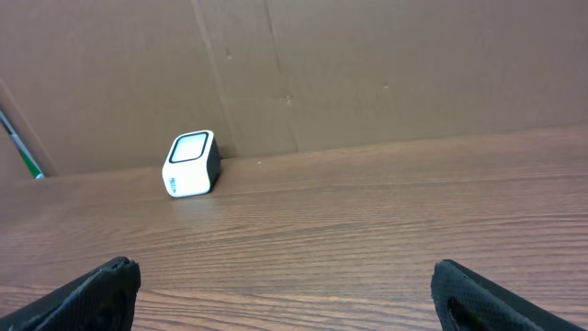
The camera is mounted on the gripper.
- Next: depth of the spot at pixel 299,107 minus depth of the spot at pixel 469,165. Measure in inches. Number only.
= 5.7
